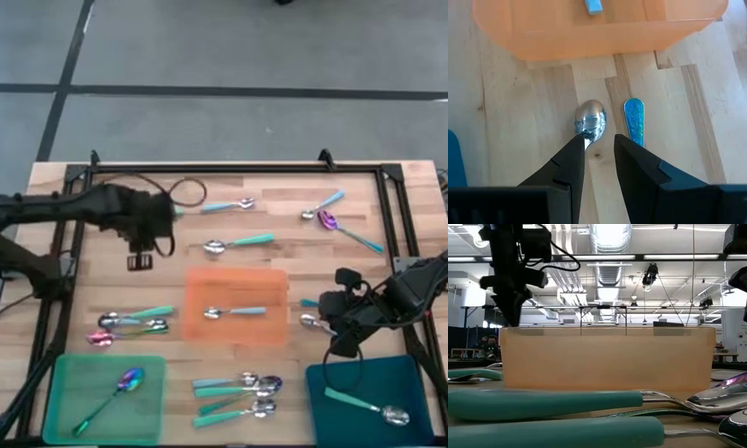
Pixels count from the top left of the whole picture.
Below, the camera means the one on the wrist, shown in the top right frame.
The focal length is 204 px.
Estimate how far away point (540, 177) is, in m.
0.062
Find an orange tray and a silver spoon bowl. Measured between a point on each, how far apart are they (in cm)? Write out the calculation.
Orange tray: pixel (542, 37), depth ≈ 14.6 cm
Silver spoon bowl: pixel (591, 119), depth ≈ 19.4 cm
Difference in the image plane ≈ 7.1 cm
Depth difference = 19.4 − 14.6 = 4.8 cm
Total distance = √(difference in the image plane² + depth difference²) = √(7.1² + 4.8²) = 8.6 cm
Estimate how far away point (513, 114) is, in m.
0.194
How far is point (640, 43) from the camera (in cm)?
18.3
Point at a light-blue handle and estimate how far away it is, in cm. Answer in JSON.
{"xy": [633, 121], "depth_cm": 19.8}
